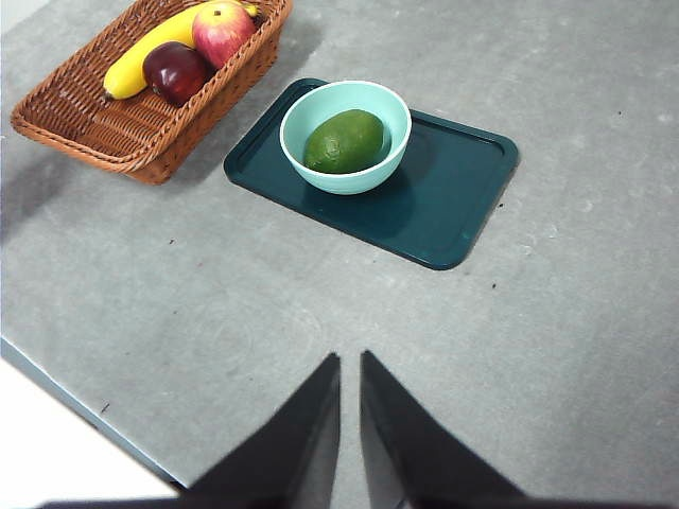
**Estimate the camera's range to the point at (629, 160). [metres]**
0.448 m

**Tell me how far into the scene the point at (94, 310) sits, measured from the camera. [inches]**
16.9 in

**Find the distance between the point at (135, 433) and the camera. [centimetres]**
36.7 cm

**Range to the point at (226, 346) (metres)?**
0.396 m

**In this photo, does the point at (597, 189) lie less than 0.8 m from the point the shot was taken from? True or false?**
true

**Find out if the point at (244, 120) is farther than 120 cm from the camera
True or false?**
false

